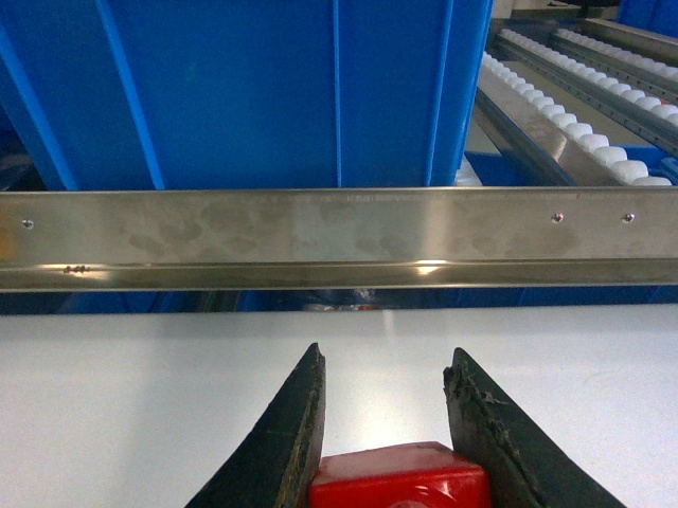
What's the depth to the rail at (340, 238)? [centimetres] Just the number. 33.0
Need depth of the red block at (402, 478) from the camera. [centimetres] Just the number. 7.0
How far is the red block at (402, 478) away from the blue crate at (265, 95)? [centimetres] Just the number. 25.7
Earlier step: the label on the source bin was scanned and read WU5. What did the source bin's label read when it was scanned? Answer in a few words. It read WU5
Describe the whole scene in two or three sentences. Two dark gripper fingers reach in from the bottom edge, with a red object between them, over a plain white surface. Beyond that, a metal beam runs across the view with large blue panels behind it. At the upper right there are metal rails lined with rows of small white rollers.
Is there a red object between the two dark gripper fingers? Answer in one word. Yes
